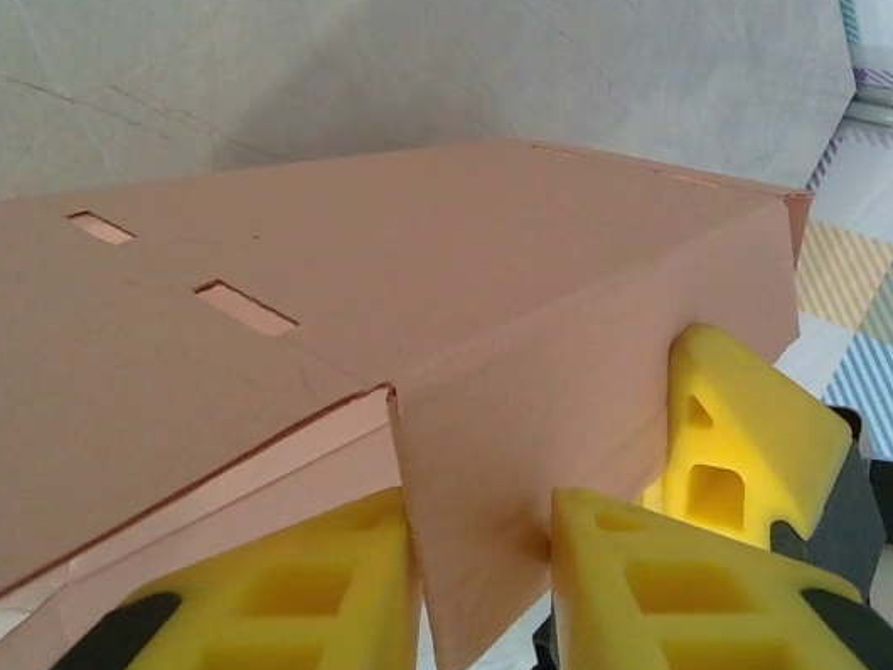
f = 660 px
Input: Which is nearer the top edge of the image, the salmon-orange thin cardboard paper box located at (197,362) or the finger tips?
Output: The salmon-orange thin cardboard paper box located at (197,362) is nearer the top of the image than the finger tips.
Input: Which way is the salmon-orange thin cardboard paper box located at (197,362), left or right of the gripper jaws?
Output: Pretty sure it's left.
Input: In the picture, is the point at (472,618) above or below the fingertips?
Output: The point at (472,618) appears below the fingertips in the picture.
